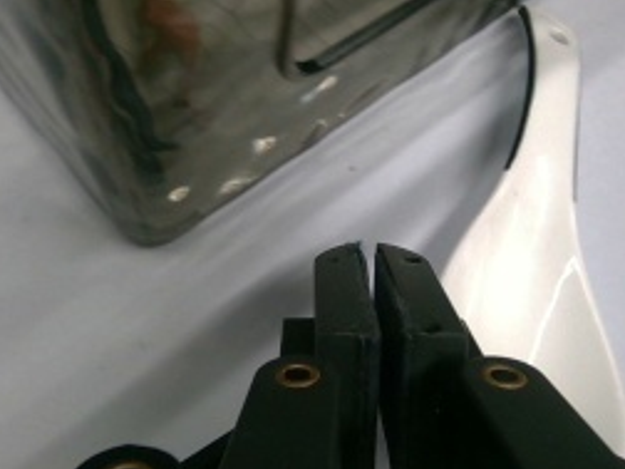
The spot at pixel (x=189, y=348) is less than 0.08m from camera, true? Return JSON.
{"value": false}

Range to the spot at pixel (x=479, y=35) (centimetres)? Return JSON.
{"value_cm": 15.8}

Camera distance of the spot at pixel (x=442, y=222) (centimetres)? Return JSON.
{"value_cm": 13.0}

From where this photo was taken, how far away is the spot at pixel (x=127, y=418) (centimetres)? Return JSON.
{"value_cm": 10.3}

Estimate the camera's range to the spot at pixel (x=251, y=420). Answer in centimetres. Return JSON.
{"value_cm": 6.0}

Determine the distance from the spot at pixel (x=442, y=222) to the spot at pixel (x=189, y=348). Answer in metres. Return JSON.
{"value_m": 0.066}

